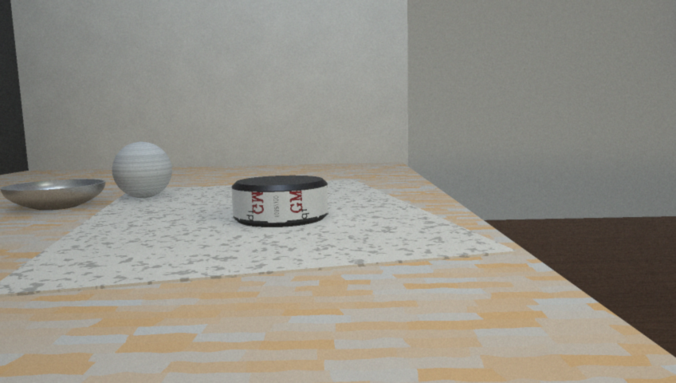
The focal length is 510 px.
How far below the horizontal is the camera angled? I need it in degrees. 8
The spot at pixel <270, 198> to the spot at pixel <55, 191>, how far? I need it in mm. 256
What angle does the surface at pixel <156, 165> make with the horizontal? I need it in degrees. 79
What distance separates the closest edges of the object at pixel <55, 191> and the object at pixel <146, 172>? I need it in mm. 9
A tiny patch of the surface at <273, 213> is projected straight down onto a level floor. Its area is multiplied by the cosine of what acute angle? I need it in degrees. 90
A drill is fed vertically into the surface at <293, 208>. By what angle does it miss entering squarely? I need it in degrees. 90
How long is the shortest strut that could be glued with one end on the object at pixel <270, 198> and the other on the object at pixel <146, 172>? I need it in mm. 161
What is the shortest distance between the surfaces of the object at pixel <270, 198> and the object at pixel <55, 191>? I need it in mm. 188
